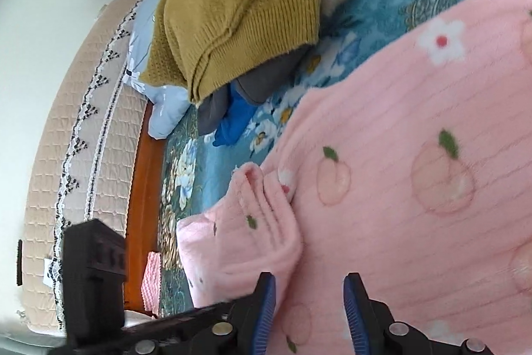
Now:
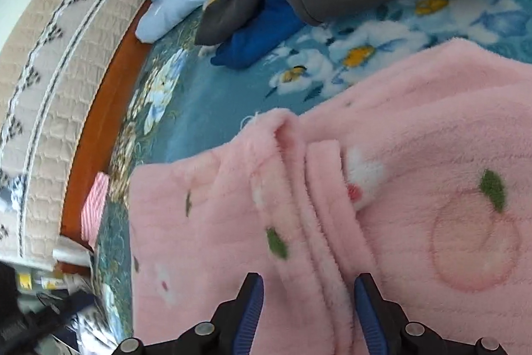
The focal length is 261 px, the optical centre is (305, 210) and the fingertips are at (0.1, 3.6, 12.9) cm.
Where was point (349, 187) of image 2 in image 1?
[282, 186]
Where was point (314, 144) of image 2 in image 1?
[267, 174]
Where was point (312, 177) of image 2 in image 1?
[266, 188]
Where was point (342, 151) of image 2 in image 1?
[276, 172]
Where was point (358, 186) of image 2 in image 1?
[284, 184]
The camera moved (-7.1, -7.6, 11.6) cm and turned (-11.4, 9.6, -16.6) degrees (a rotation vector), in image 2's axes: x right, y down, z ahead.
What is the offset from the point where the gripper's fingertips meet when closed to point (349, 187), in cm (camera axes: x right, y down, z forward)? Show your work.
Match in image 1: (282, 186)
Lens distortion: small
Without the rotation = (282, 186) rotated by (11.4, -9.6, 16.6) degrees = (252, 118)
Shift in x = 252 − 349 = -97 px
Pixels from centre = 252 − 305 = -53 px
Depth = (focal length × move right − pixels from centre × move ahead) ÷ shift = (261 × (-7.1) − (-53) × 11.6) ÷ (-97) = (-1853.1 − (-614.8)) ÷ (-97) = -1238.3 ÷ (-97) = 12.8 cm
Right of the camera = (x − centre x) × depth ÷ focal length = (349 − 305) × 12.8 ÷ 261 = 2.2 cm
Down from the camera = (y − centre y) × depth ÷ focal length = (187 − 210) × 12.8 ÷ 261 = -1.1 cm
Offset = (right, down, depth) − fingertips = (2.2, -1.1, 12.8) − (0.1, 3.6, 12.9) = (2.1, -4.7, -0.1) cm
Between the fingers? no
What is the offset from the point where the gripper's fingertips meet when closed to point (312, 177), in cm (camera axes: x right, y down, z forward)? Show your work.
Match in image 1: (266, 188)
Lens distortion: small
Without the rotation = (266, 188) rotated by (11.4, -9.6, 16.6) degrees = (234, 115)
Shift in x = 234 − 312 = -78 px
Pixels from centre = 234 − 305 = -71 px
Depth = (focal length × move right − pixels from centre × move ahead) ÷ shift = (261 × (-7.1) − (-71) × 11.6) ÷ (-78) = (-1853.1 − (-823.6)) ÷ (-78) = -1029.5 ÷ (-78) = 13.2 cm
Right of the camera = (x − centre x) × depth ÷ focal length = (312 − 305) × 13.2 ÷ 261 = 0.4 cm
Down from the camera = (y − centre y) × depth ÷ focal length = (177 − 210) × 13.2 ÷ 261 = -1.7 cm
Offset = (right, down, depth) − fingertips = (0.4, -1.7, 13.2) − (0.1, 3.6, 12.9) = (0.3, -5.3, 0.3) cm
Between the fingers? no
